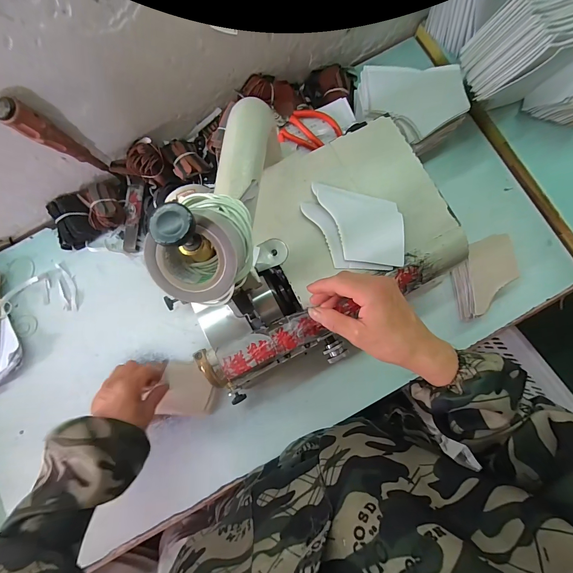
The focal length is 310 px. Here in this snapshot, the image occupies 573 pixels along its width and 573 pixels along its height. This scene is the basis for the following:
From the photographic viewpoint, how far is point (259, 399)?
49.2cm

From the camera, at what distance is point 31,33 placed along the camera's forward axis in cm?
31.0

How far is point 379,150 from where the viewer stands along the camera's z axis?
40.3 cm

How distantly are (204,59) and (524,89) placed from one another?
53.0 centimetres

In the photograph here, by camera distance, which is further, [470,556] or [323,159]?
[323,159]

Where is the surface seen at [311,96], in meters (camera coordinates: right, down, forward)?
(0.048, -0.357, 0.580)

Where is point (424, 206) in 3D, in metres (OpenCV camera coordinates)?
(0.172, -0.100, 0.386)

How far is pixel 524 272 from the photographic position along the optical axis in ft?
1.770

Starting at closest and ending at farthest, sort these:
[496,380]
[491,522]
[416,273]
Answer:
[491,522] < [496,380] < [416,273]

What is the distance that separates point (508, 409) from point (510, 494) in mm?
61

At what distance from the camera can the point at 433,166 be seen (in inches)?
22.09

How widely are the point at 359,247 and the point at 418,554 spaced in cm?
28.3

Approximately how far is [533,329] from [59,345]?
165.6cm

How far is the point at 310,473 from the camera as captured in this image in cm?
31.8

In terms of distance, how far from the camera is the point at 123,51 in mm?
370

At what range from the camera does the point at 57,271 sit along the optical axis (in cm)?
54.0

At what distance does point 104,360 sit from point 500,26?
30.57 inches

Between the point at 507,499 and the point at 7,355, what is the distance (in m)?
0.671

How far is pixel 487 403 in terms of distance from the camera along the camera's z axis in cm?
25.5

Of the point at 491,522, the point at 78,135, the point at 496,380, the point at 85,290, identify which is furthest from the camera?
the point at 85,290

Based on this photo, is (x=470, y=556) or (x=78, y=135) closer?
(x=470, y=556)

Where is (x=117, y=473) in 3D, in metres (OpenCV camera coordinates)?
(-0.188, 0.208, 0.343)

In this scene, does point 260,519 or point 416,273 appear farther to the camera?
point 416,273
